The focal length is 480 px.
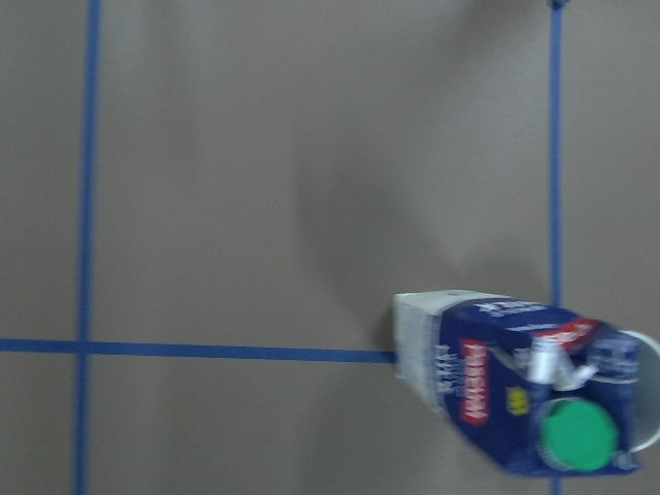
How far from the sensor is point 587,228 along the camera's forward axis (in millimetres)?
408

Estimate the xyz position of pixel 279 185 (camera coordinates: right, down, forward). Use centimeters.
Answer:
(-4.1, -5.3, 38.6)

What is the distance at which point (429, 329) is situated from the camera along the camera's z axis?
0.309 m

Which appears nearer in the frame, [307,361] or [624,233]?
[307,361]

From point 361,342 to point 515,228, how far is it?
16.0 cm

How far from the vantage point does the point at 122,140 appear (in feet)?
1.239

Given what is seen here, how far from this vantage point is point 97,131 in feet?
1.233

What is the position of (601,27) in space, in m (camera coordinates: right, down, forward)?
(0.234, -0.193, 0.412)

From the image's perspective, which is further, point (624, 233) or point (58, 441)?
point (624, 233)

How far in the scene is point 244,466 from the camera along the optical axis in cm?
37.9

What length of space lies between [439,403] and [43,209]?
1.067 feet

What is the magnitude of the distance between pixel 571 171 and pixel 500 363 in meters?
0.243

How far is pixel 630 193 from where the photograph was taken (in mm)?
413

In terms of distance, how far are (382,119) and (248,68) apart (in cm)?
11.5

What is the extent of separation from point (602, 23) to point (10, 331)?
1.800ft

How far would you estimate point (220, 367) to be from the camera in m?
0.379

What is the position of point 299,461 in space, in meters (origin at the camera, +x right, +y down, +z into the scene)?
(-0.025, 0.168, 0.383)

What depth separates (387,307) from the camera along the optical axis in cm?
39.1

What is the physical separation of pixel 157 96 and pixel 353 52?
161 millimetres

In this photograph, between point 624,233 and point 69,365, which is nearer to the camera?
point 69,365

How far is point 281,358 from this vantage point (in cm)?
38.3
